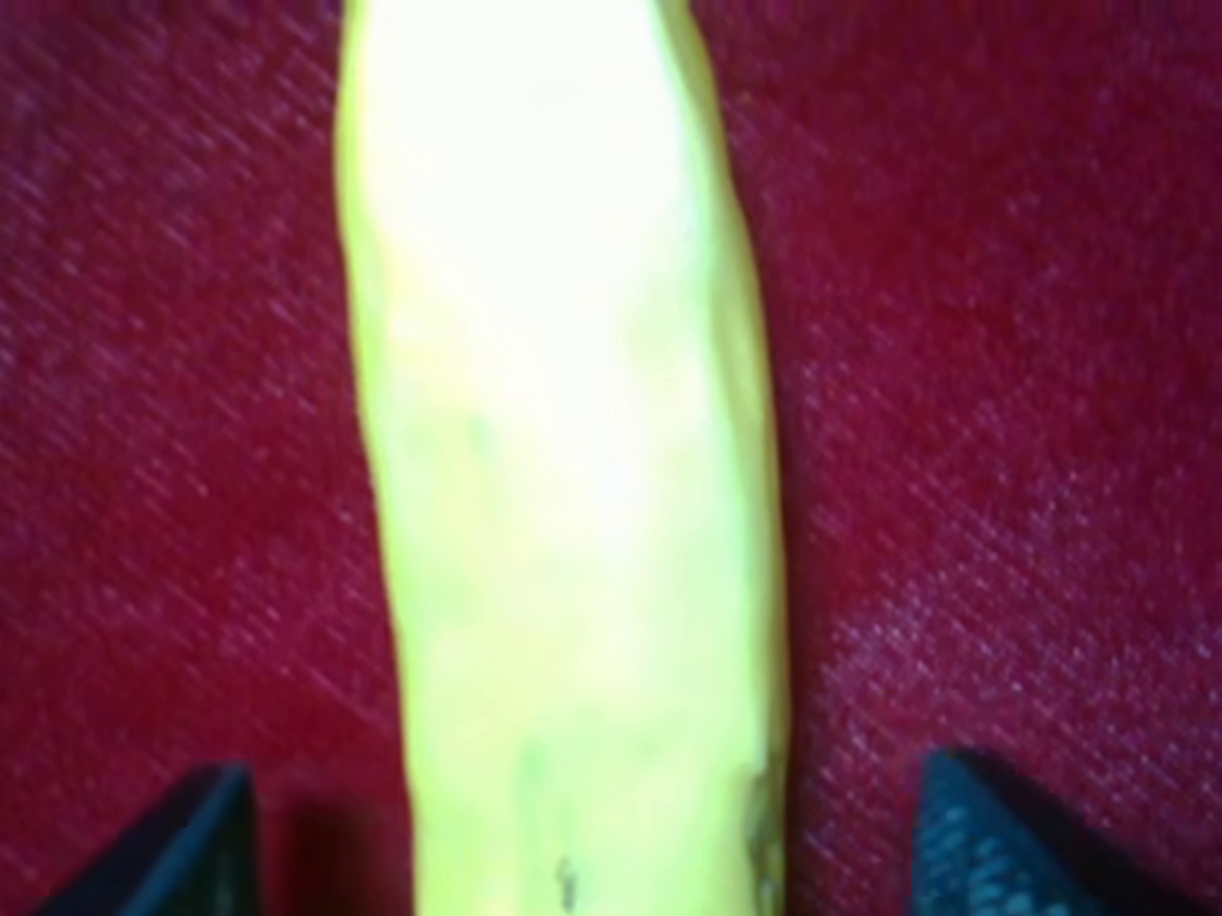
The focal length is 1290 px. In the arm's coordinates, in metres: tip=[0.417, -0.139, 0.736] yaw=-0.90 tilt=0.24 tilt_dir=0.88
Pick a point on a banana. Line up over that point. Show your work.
Banana: pixel (576, 542)
Spot straight below the gripper: (579, 858)
Offset right in the picture ≈ 0.000 m
Offset up in the picture ≈ 0.033 m
Picture right, in the arm's axes = (cos(yaw), sin(yaw)) = (cos(-0.90), sin(-0.90)) = (0.622, -0.783)
Picture up, in the arm's axes = (-sin(yaw), cos(yaw)) = (0.783, 0.622)
Move = offset right × picture right + offset up × picture up = 0.000 × (0.622, -0.783) + 0.033 × (0.783, 0.622) = (0.026, 0.021) m
Target = tip + move = (0.417, -0.139) + (0.026, 0.021) = (0.443, -0.118) m
Distance to move = √(0.026² + 0.021²) = 0.033 m
Already lined up (within 0.02 m)? 0.033 ≥ 0.02, so no
